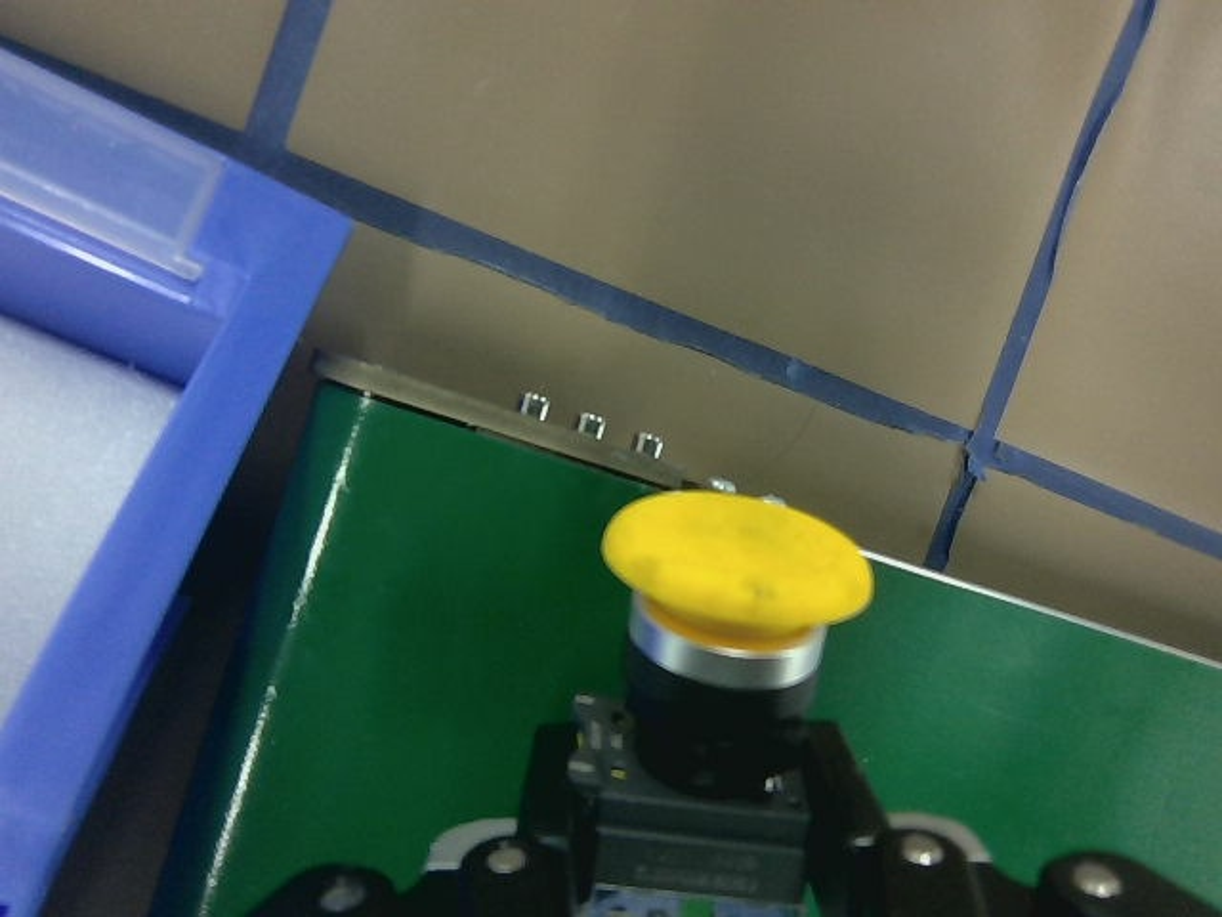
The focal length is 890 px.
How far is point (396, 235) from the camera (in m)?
0.242
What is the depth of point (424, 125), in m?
0.241
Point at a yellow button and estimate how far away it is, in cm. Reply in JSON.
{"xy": [736, 572], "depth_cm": 13.9}
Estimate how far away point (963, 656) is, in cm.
23.2
